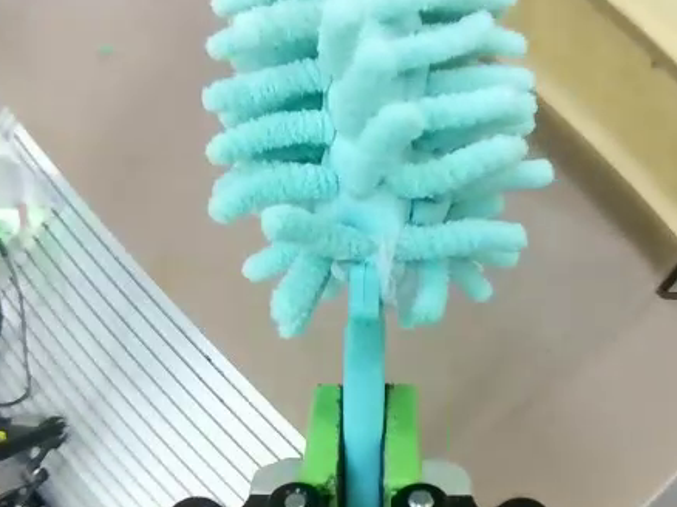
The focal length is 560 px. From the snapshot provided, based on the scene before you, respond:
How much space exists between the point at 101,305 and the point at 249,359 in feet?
1.086

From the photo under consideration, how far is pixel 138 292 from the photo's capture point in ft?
2.620

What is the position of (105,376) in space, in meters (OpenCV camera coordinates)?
(-0.364, 0.188, 0.807)

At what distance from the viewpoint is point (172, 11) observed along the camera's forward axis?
0.651 metres

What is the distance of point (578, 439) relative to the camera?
21.62 inches

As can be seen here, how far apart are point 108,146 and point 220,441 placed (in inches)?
17.29

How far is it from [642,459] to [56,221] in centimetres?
90.1

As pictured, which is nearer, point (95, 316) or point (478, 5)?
point (478, 5)

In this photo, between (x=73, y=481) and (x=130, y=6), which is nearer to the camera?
(x=130, y=6)

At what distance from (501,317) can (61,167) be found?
22.80 inches

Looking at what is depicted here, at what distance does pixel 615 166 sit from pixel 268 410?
1.828ft

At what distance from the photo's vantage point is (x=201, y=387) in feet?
2.542

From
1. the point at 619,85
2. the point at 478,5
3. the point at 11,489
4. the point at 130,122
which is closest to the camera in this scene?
the point at 478,5

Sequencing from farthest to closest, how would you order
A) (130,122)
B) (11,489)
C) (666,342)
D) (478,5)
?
1. (11,489)
2. (130,122)
3. (666,342)
4. (478,5)

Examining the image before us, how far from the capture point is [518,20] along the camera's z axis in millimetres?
418

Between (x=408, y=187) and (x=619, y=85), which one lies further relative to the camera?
(x=619, y=85)

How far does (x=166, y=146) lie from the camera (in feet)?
2.119

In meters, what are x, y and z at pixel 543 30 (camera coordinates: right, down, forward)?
(0.166, -0.185, 0.414)

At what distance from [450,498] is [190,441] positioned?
749 mm

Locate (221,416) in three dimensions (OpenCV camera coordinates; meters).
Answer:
(-0.169, 0.233, 0.768)

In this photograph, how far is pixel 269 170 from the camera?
11.4cm

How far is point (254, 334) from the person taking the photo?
620 millimetres

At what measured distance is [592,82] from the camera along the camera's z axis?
406 mm
